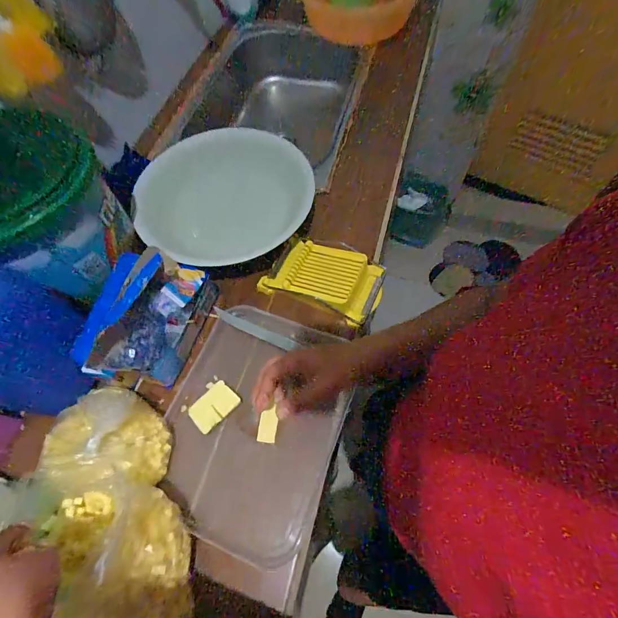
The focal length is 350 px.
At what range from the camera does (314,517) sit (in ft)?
1.485

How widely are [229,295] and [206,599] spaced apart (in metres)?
0.395

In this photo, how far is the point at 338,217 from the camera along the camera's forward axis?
76.7cm

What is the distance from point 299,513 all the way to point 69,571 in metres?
0.252

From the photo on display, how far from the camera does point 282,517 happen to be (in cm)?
45.4

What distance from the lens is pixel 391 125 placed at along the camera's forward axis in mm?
648

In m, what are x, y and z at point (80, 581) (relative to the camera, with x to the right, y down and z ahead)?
(-0.234, 0.280, 0.363)

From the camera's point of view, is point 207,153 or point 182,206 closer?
point 207,153

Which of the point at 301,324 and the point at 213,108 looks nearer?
the point at 301,324

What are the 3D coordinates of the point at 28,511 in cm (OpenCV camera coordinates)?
(-30.6, 22.1, 38.6)

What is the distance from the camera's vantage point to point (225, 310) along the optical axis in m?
0.571

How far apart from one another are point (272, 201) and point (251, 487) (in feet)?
2.017

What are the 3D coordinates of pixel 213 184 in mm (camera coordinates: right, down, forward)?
(-212, -278, 790)

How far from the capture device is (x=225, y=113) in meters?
0.749

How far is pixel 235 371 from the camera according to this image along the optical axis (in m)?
0.537

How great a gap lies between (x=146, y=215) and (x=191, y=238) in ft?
0.386

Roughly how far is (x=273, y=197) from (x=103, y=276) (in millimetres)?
434

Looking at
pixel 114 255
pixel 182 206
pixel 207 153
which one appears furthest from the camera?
pixel 182 206

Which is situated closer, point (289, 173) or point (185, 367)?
point (185, 367)

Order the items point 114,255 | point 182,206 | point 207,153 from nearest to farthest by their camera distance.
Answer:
point 114,255
point 207,153
point 182,206

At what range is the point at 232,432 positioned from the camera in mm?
499

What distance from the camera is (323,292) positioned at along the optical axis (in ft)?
1.925

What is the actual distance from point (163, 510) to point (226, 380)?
182 millimetres
